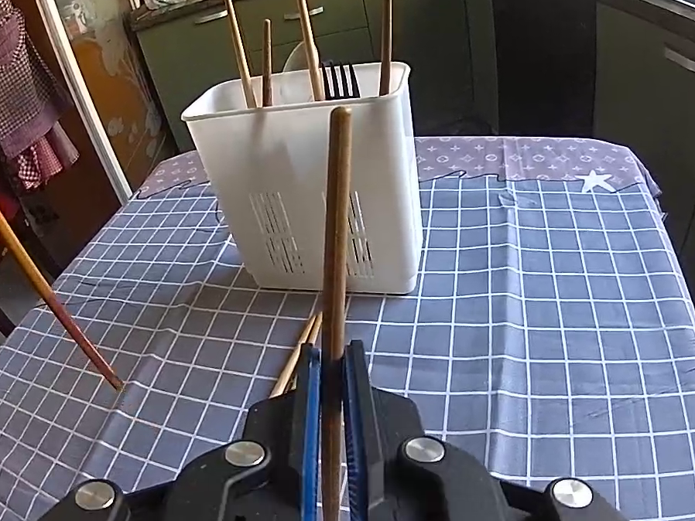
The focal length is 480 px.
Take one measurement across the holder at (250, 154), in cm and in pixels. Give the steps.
Physical span ≈ 16.2 cm
Edges: (294, 71), (311, 291)
Span in the image = sqrt((311 - 294)^2 + (291 - 71)^2) = 221 px
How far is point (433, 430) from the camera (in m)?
0.259
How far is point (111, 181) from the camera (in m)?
1.320
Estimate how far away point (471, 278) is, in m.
0.343
